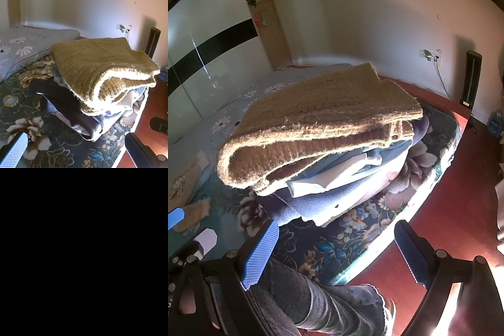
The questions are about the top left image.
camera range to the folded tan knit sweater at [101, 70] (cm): 14.1
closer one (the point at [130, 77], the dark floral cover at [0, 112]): point at [130, 77]
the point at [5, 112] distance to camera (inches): 14.4
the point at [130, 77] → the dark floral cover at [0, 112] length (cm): 45.4
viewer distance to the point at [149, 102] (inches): 42.9
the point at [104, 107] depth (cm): 17.8
